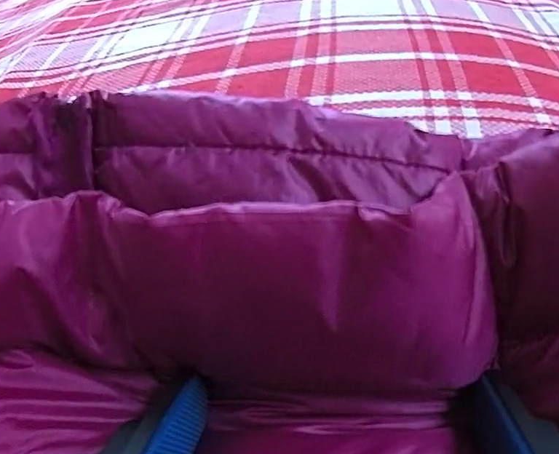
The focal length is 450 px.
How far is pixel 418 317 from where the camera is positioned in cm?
8.8

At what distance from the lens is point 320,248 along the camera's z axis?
8.9 centimetres

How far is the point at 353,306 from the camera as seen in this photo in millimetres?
89

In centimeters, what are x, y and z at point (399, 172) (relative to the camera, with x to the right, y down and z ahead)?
(2.9, -1.3, 10.4)

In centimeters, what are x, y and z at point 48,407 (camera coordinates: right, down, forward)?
(-6.1, 4.5, 9.8)

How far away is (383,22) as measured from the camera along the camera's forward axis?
25.5 cm

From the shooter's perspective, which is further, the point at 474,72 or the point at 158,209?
the point at 474,72

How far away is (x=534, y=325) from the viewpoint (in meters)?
0.092

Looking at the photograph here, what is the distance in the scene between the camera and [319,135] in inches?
4.17

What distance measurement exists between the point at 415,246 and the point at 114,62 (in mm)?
247

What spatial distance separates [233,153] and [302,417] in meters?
0.065

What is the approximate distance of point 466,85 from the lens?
0.194m

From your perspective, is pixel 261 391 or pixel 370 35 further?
pixel 370 35

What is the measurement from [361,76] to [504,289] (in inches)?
5.52

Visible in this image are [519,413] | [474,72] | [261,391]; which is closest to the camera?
[519,413]

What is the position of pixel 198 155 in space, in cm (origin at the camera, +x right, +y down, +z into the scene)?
(-2.0, -1.7, 10.7)

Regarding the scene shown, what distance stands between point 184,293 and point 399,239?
0.047 meters

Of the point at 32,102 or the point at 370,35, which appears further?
the point at 370,35

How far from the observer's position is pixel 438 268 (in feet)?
0.288

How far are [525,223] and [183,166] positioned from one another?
82 mm

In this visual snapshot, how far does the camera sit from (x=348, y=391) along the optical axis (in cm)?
9.6

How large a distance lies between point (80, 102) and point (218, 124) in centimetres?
4.1

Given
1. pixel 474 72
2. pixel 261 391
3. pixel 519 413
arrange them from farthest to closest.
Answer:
pixel 474 72 > pixel 261 391 > pixel 519 413
